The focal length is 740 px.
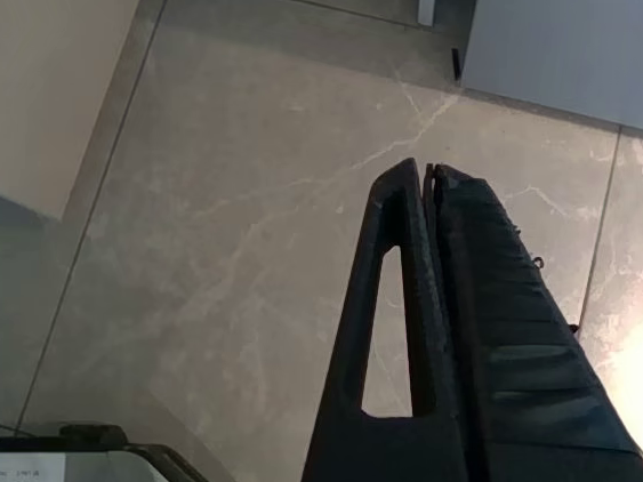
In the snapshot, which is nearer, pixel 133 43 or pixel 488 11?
pixel 488 11

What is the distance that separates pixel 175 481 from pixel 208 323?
20.7 cm

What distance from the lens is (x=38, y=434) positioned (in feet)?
2.62

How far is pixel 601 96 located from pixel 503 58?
0.11 metres

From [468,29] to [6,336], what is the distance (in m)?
0.58

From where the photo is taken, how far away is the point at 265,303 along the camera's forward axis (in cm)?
79.3

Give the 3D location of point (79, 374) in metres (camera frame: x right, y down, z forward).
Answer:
(-0.254, 0.140, 0.803)

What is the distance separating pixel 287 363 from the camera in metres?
0.78

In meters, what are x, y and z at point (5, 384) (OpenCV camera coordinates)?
(-0.334, 0.152, 0.809)

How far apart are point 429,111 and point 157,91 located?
30.6 cm

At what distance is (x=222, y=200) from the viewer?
81.2 cm

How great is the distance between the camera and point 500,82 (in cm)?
74.5

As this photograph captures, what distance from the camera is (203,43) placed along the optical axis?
32.96 inches

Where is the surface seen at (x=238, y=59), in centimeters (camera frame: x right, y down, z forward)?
(-9.2, -20.4, 83.1)

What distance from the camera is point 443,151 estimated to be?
31.44 inches

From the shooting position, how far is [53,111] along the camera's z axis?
73.2 cm

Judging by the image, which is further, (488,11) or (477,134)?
(477,134)

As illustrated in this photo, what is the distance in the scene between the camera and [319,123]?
813 mm

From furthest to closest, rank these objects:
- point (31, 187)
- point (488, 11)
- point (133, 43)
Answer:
point (133, 43)
point (31, 187)
point (488, 11)

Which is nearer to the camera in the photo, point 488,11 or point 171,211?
point 488,11

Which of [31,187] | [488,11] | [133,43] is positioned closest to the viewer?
[488,11]

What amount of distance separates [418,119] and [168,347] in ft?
1.20

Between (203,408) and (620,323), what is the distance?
44.2 centimetres
